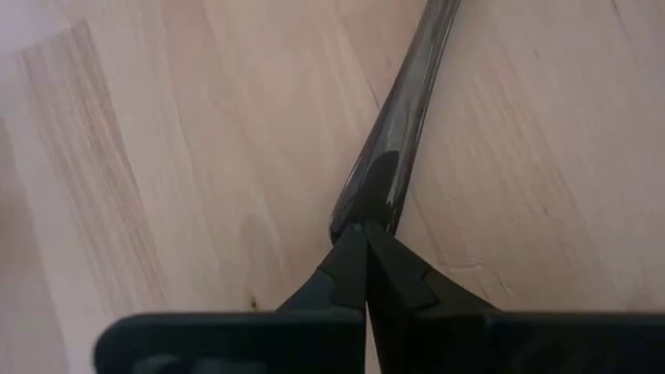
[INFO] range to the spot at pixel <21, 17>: 106 mm
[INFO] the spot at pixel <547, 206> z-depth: 84 mm
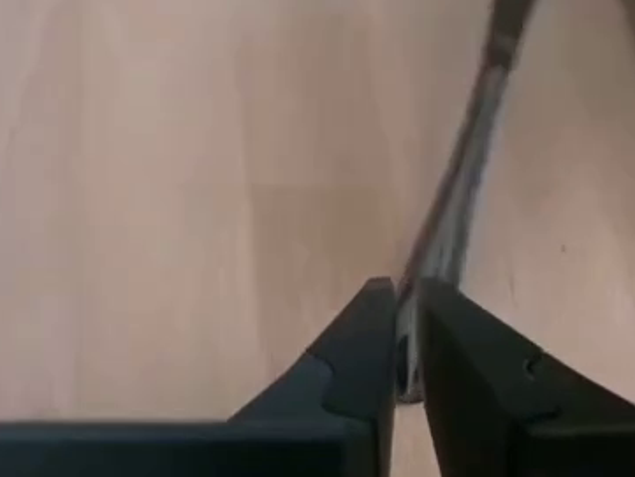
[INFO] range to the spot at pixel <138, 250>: 151 mm
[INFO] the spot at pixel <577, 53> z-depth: 226 mm
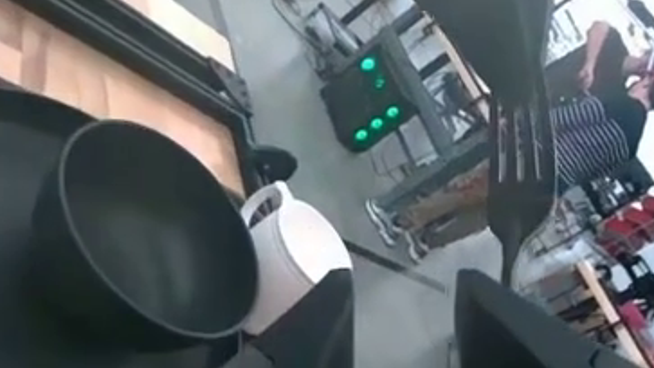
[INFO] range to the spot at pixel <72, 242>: 290 mm
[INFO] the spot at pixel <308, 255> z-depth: 453 mm
